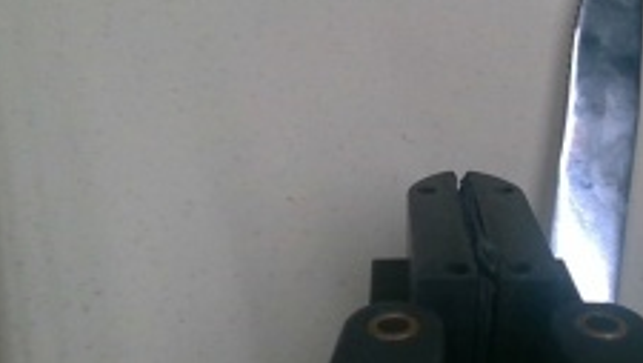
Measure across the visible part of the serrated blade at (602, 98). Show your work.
Real size ≈ 1.5 cm
Edge pixels: (568, 95), (639, 103)
Size in the image = √((639 − 568)² + (103 − 95)²) = 71 px
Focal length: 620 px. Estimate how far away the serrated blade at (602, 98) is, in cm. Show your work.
Distance = focal length × real size / size in the image = 620 × 1.5 / 71 = 13.1 cm
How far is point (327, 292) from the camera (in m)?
0.108
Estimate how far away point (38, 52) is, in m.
0.118
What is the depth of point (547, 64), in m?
0.130
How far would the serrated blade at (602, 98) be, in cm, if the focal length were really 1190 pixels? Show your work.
Distance = focal length × real size / size in the image = 1190 × 1.5 / 71 = 25.1 cm
